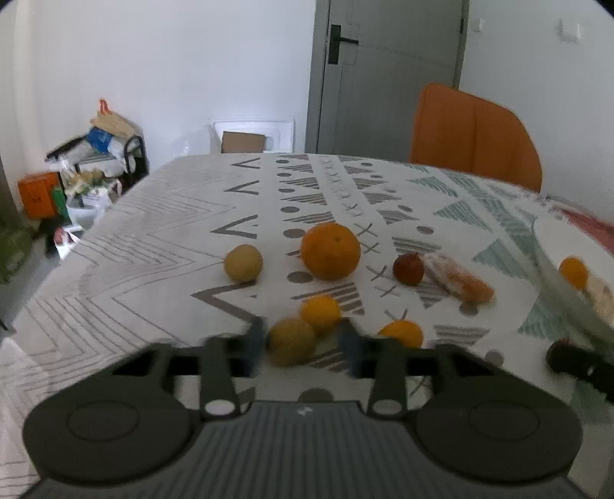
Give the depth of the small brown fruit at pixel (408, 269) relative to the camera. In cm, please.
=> 20.4 cm
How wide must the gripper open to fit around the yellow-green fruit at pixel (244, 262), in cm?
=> 2.7 cm
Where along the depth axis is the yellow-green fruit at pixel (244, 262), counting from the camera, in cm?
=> 18.8 cm
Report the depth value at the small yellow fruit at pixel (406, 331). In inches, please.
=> 6.0 in
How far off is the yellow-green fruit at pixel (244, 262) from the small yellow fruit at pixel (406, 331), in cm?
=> 11.2 cm
